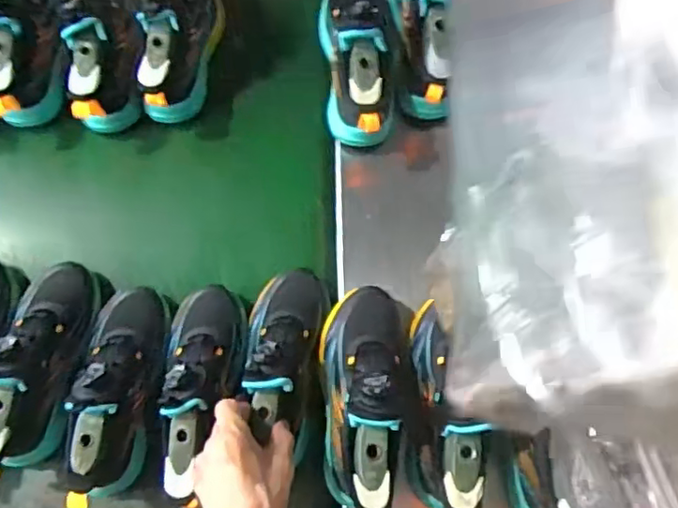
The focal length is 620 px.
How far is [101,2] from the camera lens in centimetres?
72.2

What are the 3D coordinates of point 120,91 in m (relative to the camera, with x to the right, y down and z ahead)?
(-0.261, -0.194, 0.729)

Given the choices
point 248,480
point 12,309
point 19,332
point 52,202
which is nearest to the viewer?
point 248,480

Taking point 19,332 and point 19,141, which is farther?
point 19,141

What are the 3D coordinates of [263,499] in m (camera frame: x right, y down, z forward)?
(-0.062, 0.201, 0.507)

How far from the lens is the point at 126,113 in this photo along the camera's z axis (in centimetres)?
74.0

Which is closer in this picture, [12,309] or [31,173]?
[12,309]

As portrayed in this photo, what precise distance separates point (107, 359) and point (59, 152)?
32.0 cm

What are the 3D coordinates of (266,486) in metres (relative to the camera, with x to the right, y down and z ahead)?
(-0.060, 0.193, 0.512)

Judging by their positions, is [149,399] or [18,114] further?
[18,114]

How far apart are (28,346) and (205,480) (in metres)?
0.233

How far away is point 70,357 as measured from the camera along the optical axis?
0.641m

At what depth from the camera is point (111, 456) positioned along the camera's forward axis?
596 millimetres

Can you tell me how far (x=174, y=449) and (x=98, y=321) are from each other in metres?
0.191

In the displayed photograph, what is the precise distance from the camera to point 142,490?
0.635 metres

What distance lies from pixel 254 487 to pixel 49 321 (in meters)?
0.291

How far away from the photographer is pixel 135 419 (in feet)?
2.045

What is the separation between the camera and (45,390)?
2.031 ft

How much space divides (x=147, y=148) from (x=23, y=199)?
165 mm

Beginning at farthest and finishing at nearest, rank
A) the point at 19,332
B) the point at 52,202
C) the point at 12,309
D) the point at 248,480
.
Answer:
the point at 52,202 > the point at 12,309 > the point at 19,332 > the point at 248,480

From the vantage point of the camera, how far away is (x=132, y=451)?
0.637 m

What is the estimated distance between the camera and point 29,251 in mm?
738

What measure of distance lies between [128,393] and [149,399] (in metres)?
0.050
